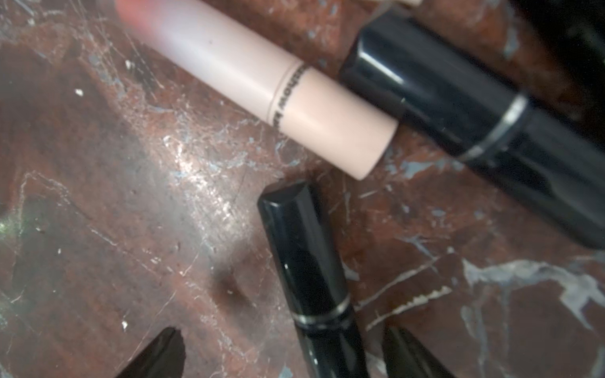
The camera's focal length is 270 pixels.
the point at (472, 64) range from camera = 6.3 centimeters
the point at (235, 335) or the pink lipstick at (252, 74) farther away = the point at (235, 335)
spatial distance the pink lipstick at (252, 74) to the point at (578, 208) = 8.3 centimeters
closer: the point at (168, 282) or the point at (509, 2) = the point at (509, 2)
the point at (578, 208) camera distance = 6.7 centimeters
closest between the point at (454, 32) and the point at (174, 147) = the point at (454, 32)
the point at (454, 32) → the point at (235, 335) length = 12.5 centimeters
